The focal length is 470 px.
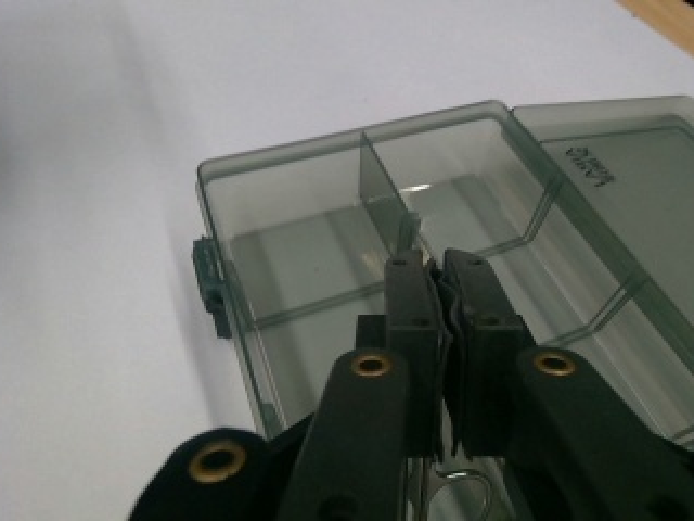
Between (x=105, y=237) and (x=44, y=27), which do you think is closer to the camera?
(x=105, y=237)

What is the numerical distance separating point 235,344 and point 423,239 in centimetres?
9.0

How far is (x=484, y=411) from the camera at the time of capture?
0.077 meters

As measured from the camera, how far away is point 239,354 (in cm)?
17.5

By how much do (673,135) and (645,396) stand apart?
0.159m

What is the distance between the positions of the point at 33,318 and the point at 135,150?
3.65 inches

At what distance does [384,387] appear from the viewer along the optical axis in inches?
2.56

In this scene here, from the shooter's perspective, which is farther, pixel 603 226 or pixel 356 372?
pixel 603 226

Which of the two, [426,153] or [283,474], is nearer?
[283,474]

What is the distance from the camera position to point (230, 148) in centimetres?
24.2

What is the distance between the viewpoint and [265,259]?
0.665 feet

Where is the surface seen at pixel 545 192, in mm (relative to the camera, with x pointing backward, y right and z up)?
(-188, 82, 28)

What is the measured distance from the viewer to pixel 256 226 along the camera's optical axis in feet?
0.690

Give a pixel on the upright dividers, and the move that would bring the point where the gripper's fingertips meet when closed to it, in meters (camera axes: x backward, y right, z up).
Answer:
(384, 181), offset (-0.067, -0.005, 0.036)

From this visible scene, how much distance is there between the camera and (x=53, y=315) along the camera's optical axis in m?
0.188

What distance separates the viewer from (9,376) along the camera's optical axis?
0.175 metres

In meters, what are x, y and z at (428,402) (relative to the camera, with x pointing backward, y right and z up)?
(-0.076, 0.013, -0.023)

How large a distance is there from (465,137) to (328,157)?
0.064 metres
